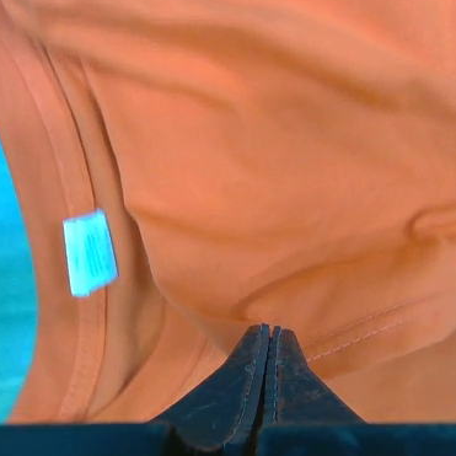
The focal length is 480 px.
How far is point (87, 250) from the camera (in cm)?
18.0
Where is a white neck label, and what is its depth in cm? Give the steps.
Position in the image: (89, 253)
Opposite edges: (83, 215), (96, 290)
Apparent span = √((96 - 83)² + (290 - 215)²) = 76 px
Physical span ≈ 2.9 cm
Depth = focal length · physical span / apparent span = 480 · 2.9 / 76 = 18.3 cm
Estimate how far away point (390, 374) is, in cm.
23.4
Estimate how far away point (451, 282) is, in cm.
21.5
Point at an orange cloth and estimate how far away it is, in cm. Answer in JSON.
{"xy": [386, 166], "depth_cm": 20.7}
